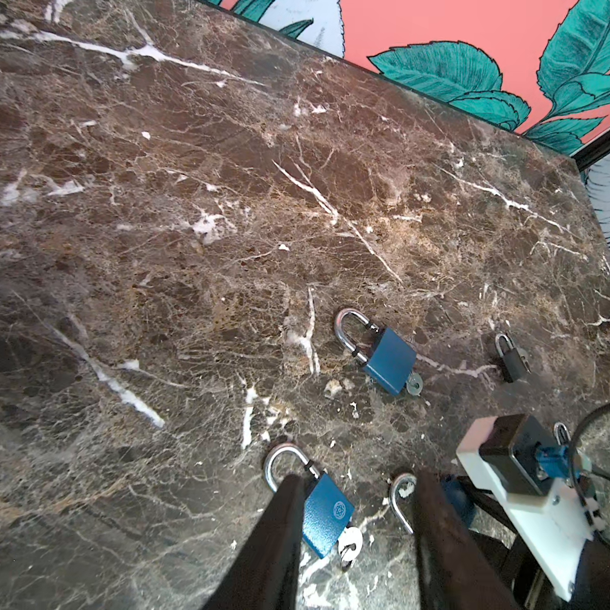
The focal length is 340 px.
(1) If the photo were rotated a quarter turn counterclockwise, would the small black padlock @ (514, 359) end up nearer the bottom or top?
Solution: top
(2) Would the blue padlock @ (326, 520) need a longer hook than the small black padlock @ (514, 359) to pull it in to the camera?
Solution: no
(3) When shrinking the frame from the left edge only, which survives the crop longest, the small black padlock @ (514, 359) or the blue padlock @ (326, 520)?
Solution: the small black padlock
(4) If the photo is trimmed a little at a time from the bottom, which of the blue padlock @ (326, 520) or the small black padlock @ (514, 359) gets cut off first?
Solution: the blue padlock
